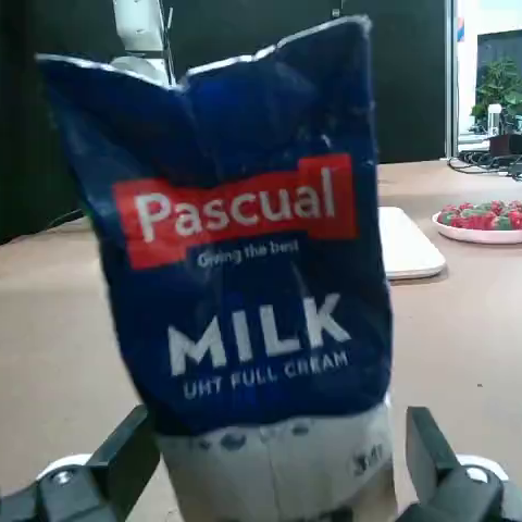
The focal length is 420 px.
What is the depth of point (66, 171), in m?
1.085
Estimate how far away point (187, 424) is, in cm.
10.5
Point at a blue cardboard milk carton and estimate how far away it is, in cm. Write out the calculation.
Position in the image: (243, 251)
Endpoints: (110, 300), (383, 266)
Size in pixels = sqrt((383 - 110)^2 + (300 - 266)^2) = 275 px
Real size: about 6.5 cm
Distance = focal length * real size / size in pixels = 420 * 6.5 / 275 = 9.9 cm
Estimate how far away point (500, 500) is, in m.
0.088
